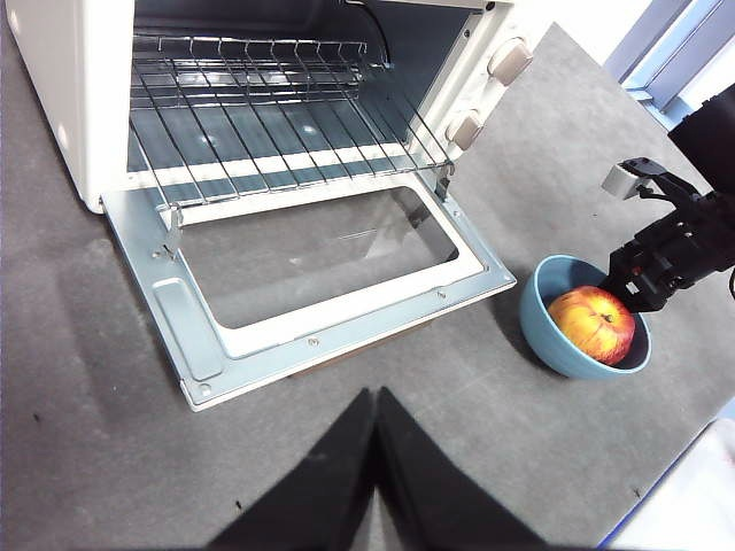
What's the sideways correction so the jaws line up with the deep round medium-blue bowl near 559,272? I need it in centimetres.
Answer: Roughly 17.1cm right for the deep round medium-blue bowl near 559,272.
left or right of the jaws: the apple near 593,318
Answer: The apple near 593,318? right.
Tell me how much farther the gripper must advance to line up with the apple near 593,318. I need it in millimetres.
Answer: About 290mm, forward only.
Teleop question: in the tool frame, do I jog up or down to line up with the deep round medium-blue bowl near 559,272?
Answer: In the gripper's own frame, pointing straight at the deep round medium-blue bowl near 559,272 requires the gripper to move down.
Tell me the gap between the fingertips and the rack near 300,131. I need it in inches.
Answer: About 16.6in straight-line.
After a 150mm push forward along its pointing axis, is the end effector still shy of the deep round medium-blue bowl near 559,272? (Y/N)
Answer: Y
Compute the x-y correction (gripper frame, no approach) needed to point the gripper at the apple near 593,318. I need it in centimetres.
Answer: In the gripper's own frame, pointing the fingers straight at the apple near 593,318 calls for a shift of 17.9cm right and 11.4cm down.
